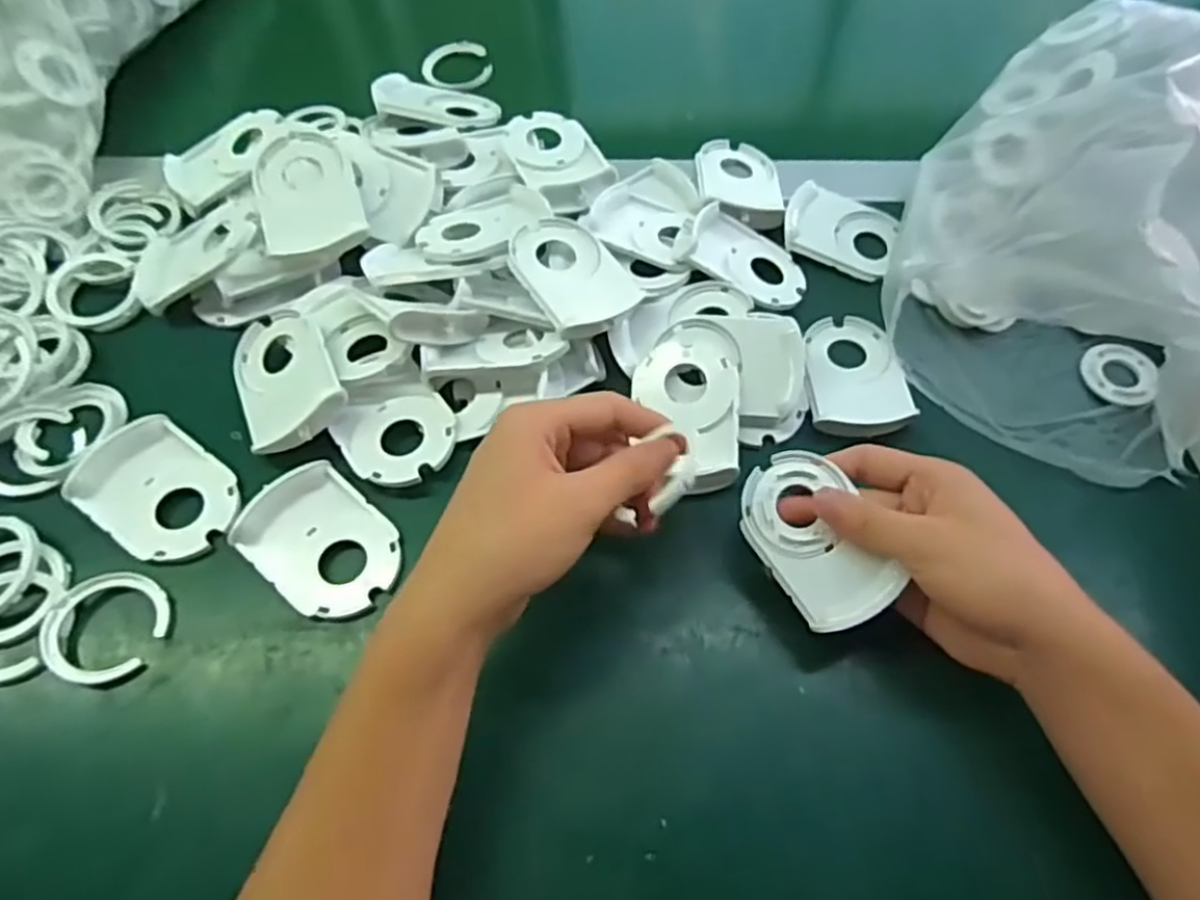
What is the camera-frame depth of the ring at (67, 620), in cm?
36.3
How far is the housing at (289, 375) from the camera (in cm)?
42.0
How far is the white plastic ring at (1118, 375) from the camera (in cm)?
45.4
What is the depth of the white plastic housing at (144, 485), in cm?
39.6
